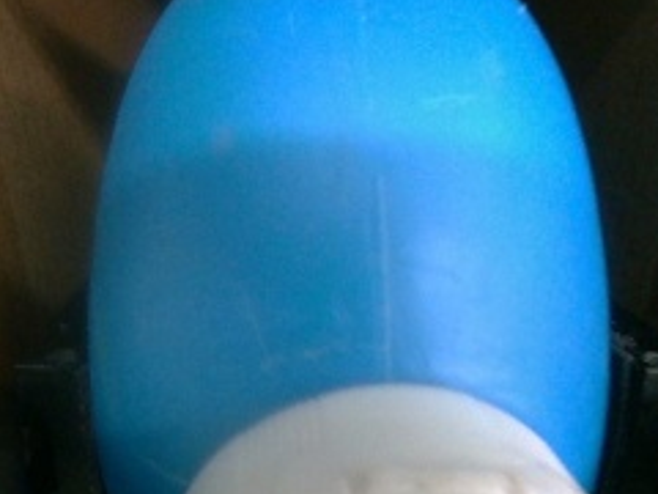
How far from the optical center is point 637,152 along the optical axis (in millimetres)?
92

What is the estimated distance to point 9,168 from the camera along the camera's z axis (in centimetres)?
6.6

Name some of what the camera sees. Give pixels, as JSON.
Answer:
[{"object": "blue bottle", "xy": [349, 212]}]

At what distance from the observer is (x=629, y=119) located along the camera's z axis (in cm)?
9.8

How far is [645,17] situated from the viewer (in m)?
0.094
